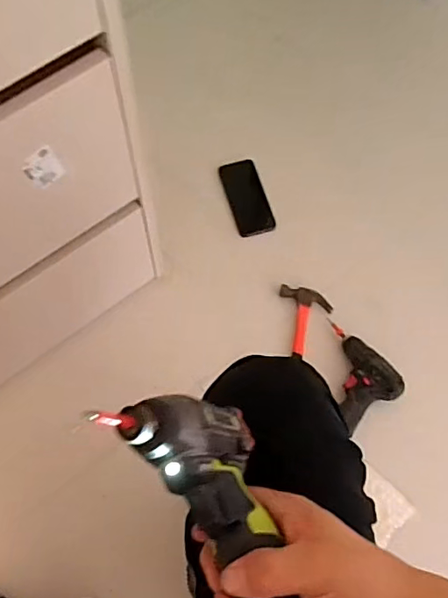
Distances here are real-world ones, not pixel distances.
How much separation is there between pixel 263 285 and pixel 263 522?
0.788m

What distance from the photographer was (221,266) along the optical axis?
112.0 cm

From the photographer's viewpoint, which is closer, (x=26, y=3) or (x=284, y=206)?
(x=26, y=3)

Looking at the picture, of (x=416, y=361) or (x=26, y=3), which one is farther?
(x=416, y=361)

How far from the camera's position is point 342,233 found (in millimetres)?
1115

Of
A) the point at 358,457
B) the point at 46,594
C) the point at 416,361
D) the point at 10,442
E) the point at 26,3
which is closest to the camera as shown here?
the point at 358,457

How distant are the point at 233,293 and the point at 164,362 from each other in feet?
0.688

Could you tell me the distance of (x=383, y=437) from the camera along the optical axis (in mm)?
1094

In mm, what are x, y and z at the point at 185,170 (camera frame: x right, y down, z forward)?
(-88, -282, 1226)

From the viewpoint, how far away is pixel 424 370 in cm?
103.7

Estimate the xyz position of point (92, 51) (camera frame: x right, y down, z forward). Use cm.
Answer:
(-13.9, -25.7, 58.6)

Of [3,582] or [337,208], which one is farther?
[337,208]

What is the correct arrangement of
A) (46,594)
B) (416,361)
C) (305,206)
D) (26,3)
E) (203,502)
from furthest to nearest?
(305,206)
(416,361)
(46,594)
(26,3)
(203,502)

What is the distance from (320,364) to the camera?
101.4 cm

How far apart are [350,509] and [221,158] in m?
0.927

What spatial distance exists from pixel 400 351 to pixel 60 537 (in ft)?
2.412

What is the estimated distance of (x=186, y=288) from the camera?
1.090 metres

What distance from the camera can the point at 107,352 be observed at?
0.984 meters

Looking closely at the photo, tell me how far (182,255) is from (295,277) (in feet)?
0.787

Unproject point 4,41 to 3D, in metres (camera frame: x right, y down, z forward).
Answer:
(-0.277, -0.320, 0.700)

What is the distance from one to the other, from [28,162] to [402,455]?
886mm

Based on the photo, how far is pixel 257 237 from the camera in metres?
1.154

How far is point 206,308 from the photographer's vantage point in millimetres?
1074
